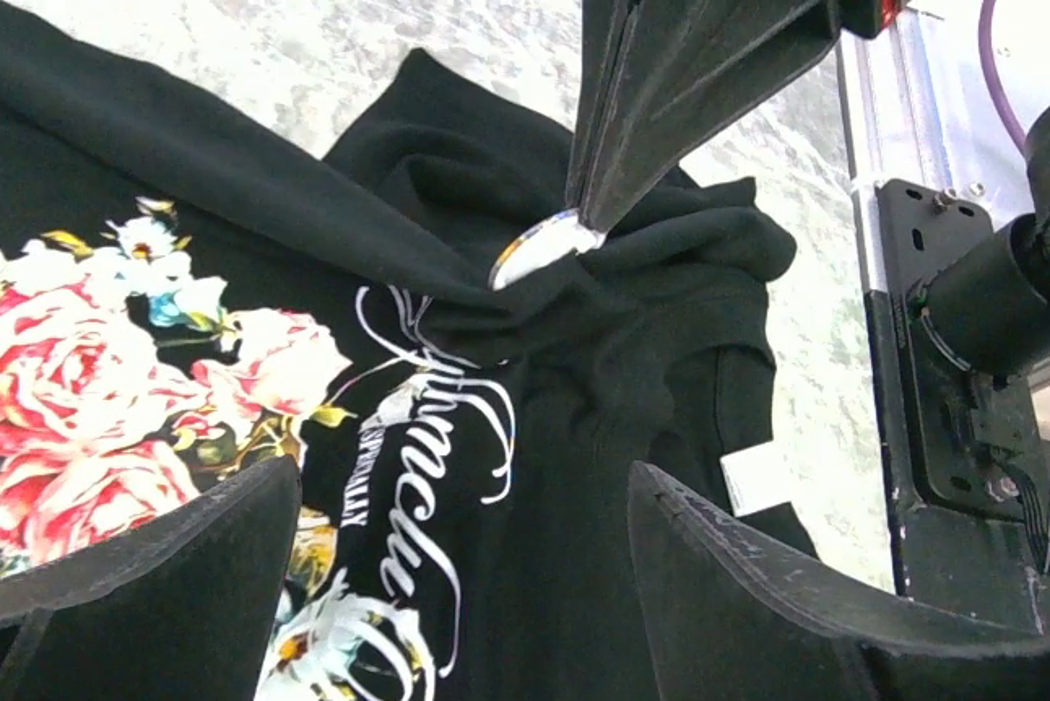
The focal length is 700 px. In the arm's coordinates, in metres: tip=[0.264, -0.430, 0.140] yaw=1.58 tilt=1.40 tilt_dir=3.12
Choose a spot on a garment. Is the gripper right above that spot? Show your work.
Garment: pixel (143, 301)
Going straight down, the gripper lands at: (405, 602)
Error right in the picture ≈ -0.114 m
Error up in the picture ≈ 0.111 m
Picture right, in the arm's axes = (cos(yaw), sin(yaw)) = (cos(1.58), sin(1.58)) = (-0.009, 1.000)
Picture up, in the arm's axes = (-sin(yaw), cos(yaw)) = (-1.000, -0.009)
Move = error right × picture right + error up × picture up = -0.114 × (-0.009, 1.000) + 0.111 × (-1.000, -0.009) = (-0.110, -0.115) m
Goal = tip + move = (0.264, -0.430) + (-0.110, -0.115) = (0.154, -0.545) m
Distance to move = √((-0.110)² + (-0.115)²) = 0.159 m
Lined up (within 0.02 m)? 0.159 ≥ 0.02, so no
